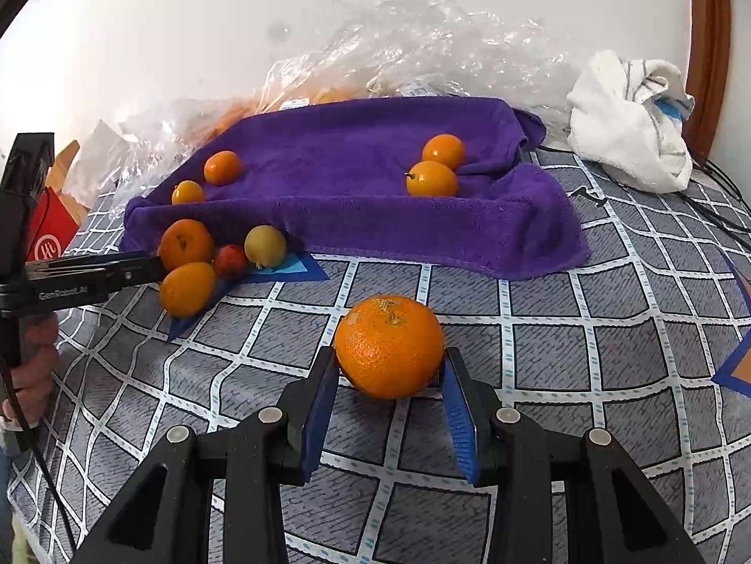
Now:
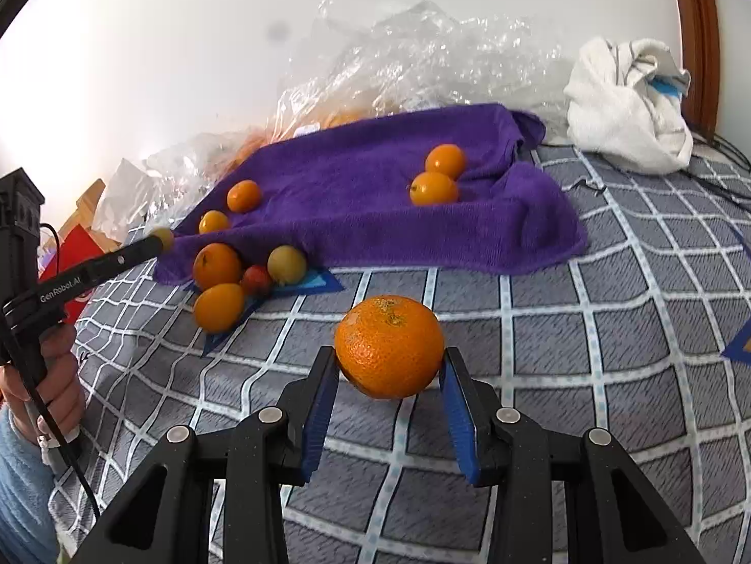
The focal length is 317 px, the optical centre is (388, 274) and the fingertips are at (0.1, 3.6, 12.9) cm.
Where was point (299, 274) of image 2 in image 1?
[278, 257]
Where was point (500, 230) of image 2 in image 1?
[505, 231]
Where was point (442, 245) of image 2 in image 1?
[439, 241]
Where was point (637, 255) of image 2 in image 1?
[638, 272]
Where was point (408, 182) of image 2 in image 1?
[404, 170]
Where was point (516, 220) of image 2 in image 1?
[522, 223]
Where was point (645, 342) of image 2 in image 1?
[643, 362]
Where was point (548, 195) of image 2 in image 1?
[555, 200]
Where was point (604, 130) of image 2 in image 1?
[607, 141]
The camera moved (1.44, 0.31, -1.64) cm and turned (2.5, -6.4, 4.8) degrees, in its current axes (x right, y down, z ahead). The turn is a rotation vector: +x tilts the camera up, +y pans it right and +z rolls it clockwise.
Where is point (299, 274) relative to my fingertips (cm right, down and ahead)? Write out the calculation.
Same point in image 1: (278, 257)
Lens distortion: too large to triangulate
Estimated depth ~ 21.1 cm
Right of the camera ~ -6.1 cm
Down from the camera ~ 0.0 cm
From the fingertips = (right, down, depth) - fingertips = (-6.1, 0.0, 21.1) - (0.1, 3.6, 12.9) = (-6.2, -3.6, 8.2) cm
Between the fingers? no
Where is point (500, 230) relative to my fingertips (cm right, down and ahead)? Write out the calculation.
Same point in image 1: (505, 231)
Lens distortion: small
With the camera's turn undone = (505, 231) rotated by (-2.5, 6.4, -4.8) degrees = (543, 232)
Disparity in x = 543 - 500 = 43 px
Pixels from centre = 543 - 388 = 155 px
Depth = (focal length * move right - pixels from centre * move ahead) / disparity = (317 * 1.44 - 155 * (-1.64)) / 43 = (456.48 - (-254.2)) / 43 = 710.68 / 43 = 16.5 cm
Right of the camera ~ 6.1 cm
Down from the camera ~ -2.4 cm
From the fingertips = (right, down, depth) - fingertips = (6.1, -2.4, 16.5) - (0.1, 3.6, 12.9) = (6.0, -6.0, 3.6) cm
Between the fingers? no
